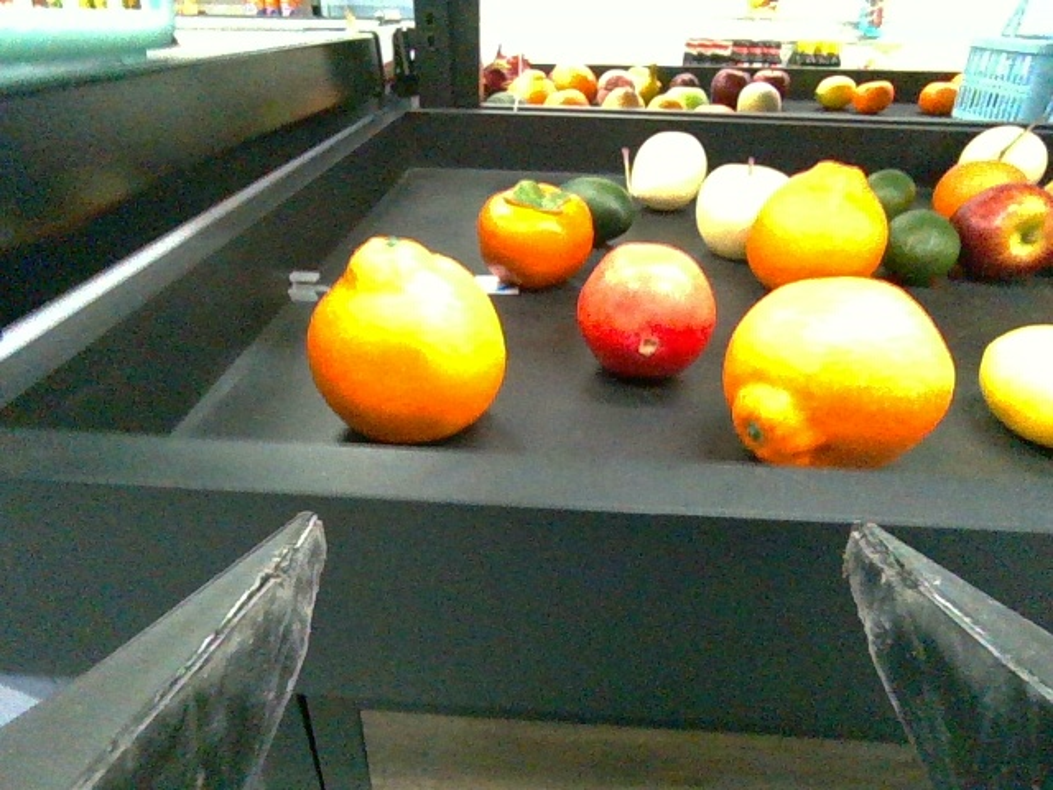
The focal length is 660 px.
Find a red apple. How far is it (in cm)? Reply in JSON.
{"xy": [645, 300], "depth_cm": 33.7}
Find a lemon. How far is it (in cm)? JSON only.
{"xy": [1017, 357], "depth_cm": 30.7}
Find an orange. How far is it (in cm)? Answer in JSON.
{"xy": [839, 366], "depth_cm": 25.0}
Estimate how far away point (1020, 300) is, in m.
0.48
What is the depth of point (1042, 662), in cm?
6.9
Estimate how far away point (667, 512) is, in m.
0.18
